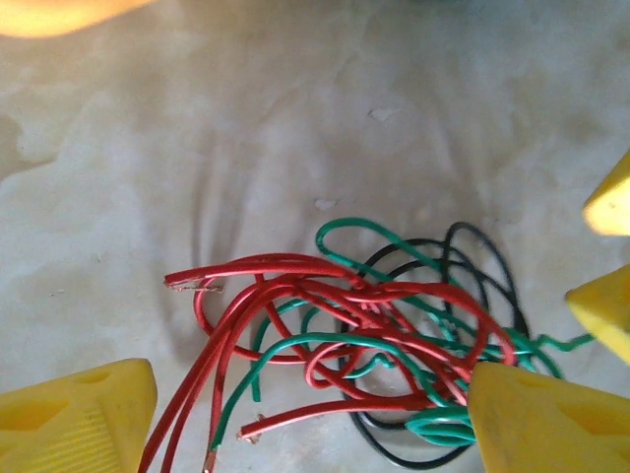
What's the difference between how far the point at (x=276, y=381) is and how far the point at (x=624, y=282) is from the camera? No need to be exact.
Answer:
4 cm.
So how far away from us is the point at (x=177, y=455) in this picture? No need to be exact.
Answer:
14 cm.
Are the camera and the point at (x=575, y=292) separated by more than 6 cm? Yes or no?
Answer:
Yes.
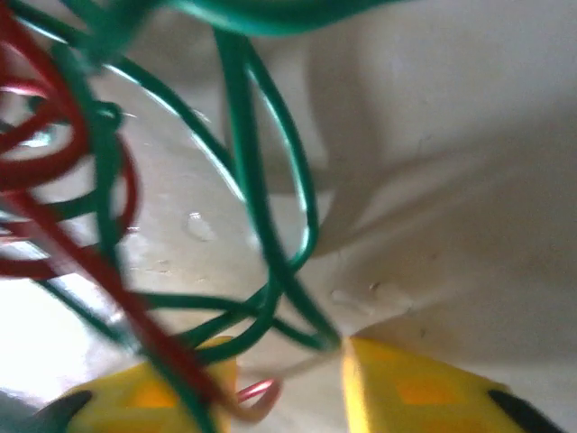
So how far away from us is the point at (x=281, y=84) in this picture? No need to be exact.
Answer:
6 cm.
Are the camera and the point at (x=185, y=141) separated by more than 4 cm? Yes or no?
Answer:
Yes.
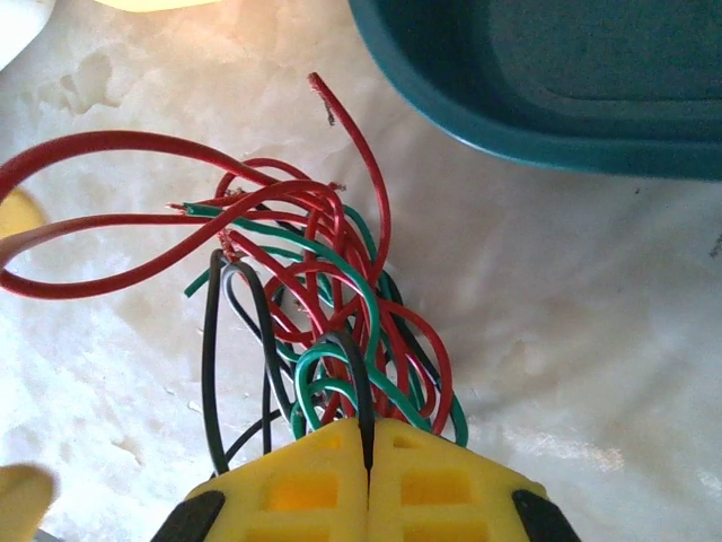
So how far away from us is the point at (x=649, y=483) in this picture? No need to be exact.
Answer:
14 cm.
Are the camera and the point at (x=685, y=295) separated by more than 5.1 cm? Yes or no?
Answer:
Yes.
